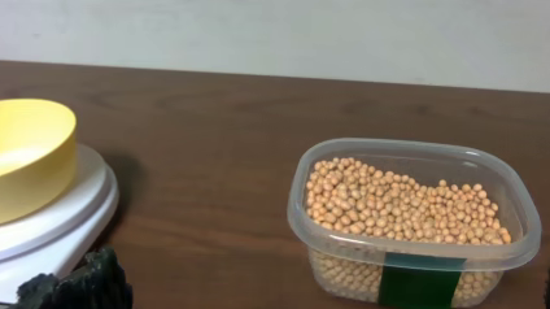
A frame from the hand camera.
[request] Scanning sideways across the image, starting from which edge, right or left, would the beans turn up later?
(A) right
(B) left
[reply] B
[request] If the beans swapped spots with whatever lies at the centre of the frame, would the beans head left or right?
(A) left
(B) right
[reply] A
